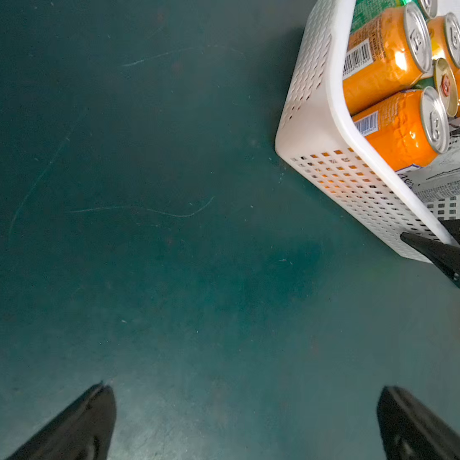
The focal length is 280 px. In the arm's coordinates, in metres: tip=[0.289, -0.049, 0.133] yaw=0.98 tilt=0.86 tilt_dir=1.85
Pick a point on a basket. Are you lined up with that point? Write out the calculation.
Basket: pixel (311, 108)
Spot straight below the gripper: (138, 345)
Gap right in the image ~ 0.100 m
Gap up in the image ~ 0.166 m
Image right, in the arm's axes = (cos(yaw), sin(yaw)) = (cos(0.98), sin(0.98)) = (0.557, 0.830)
Image up, in the arm's axes = (-sin(yaw), cos(yaw)) = (-0.830, 0.557)
Move = gap right * image right + gap up * image up = 0.100 * (0.557, 0.830) + 0.166 * (-0.830, 0.557) = (-0.082, 0.175) m
Target = tip + move = (0.289, -0.049) + (-0.082, 0.175) = (0.207, 0.126) m
Length of the move = sqrt((-0.082)**2 + 0.175**2) = 0.193 m
Lined up (within 0.02 m)? 0.193 >= 0.02, so no
